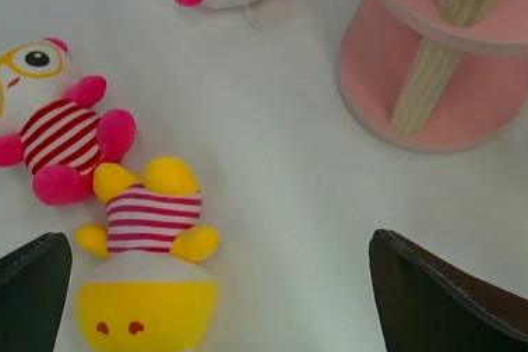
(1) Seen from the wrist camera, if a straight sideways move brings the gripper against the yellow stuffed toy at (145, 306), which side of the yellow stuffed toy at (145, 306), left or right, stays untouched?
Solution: left
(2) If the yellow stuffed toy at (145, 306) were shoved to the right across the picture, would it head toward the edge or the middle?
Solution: the middle
